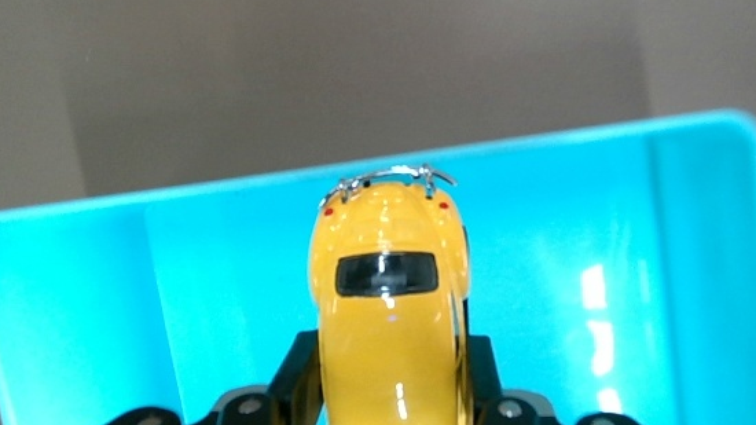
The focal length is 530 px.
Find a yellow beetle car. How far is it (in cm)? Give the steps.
Location: (391, 279)
Edge pixels: (319, 334), (465, 331)
Apparent size = sqrt((465 - 319)**2 + (334 - 331)**2) = 146 px
Real size ~ 4.1 cm
Distance = focal length * real size / apparent size = 530 * 4.1 / 146 = 14.9 cm
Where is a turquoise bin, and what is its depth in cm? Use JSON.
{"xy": [628, 296], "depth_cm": 28.8}
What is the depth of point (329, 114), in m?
0.300
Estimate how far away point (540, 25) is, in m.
0.278
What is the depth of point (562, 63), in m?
0.279
